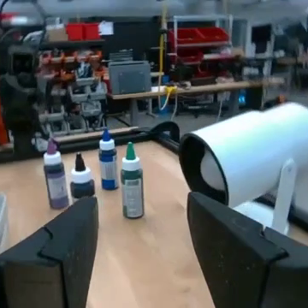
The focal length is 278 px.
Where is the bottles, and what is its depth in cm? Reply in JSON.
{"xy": [132, 183], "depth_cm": 41.6}
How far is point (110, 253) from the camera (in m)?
0.362
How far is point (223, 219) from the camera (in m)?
0.079
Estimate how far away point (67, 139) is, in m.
0.815
